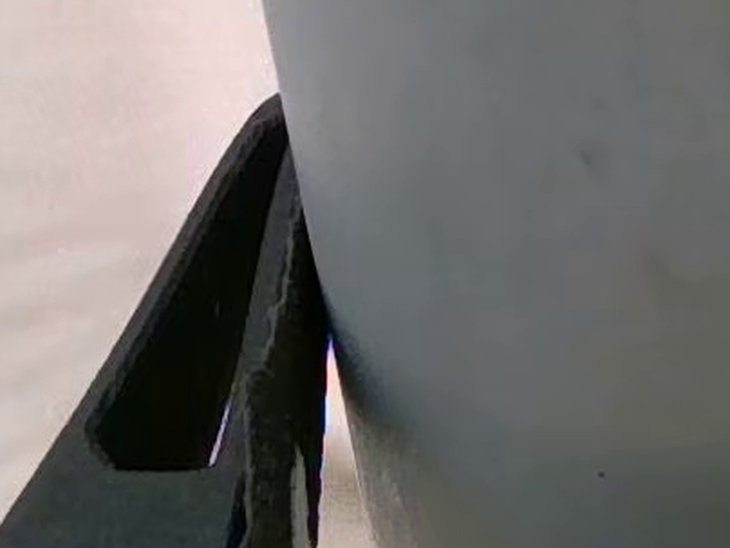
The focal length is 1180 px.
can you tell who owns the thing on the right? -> Can't tell from a photo.
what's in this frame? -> A dark gripper finger is up against a large, smooth, pale grey object with a curved surface, in front of a pale background.
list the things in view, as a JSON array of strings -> ["dark gripper finger", "large smooth pale grey object", "pale background"]
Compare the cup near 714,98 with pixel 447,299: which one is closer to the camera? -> the cup near 714,98
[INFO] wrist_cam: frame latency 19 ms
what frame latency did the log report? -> The log reported a frame latency of 19 ms.
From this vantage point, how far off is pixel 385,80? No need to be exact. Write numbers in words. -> sixty-eight millimetres
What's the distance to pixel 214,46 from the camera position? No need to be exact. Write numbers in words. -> two hundred fifty-two millimetres
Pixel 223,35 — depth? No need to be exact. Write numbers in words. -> two hundred forty-eight millimetres
